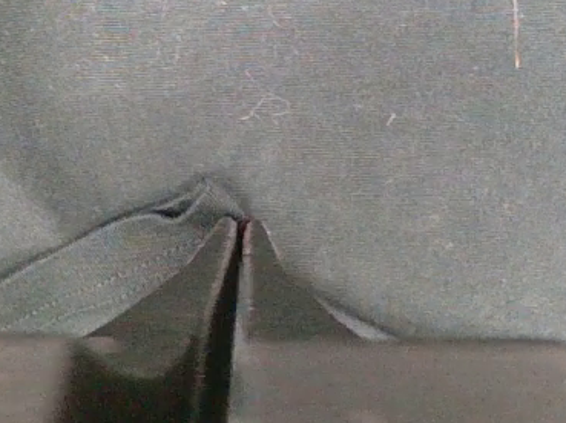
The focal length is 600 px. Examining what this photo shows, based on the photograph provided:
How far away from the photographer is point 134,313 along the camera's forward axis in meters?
0.091

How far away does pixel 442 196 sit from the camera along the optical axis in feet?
0.516

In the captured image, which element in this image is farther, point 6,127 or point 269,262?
point 6,127

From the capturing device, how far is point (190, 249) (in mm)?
151

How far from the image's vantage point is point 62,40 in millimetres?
131

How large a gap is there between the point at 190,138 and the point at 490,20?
0.075 m

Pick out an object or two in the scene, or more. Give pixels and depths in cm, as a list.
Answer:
- black cloth (261,13): 13.1 cm

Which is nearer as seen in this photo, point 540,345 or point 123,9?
point 540,345

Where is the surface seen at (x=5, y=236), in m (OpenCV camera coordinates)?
(-0.073, 0.007, 0.156)

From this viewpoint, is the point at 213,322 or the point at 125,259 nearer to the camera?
the point at 213,322

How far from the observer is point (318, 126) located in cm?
14.5

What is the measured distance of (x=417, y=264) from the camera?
16.7 centimetres

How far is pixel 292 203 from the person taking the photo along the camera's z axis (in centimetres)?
15.5

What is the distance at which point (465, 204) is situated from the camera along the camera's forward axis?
15.9 cm

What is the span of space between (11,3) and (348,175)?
0.089m

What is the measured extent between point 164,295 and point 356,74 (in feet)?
0.235

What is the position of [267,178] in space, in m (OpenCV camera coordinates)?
(-0.004, -0.008, 0.152)

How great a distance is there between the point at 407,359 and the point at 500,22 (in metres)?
0.121
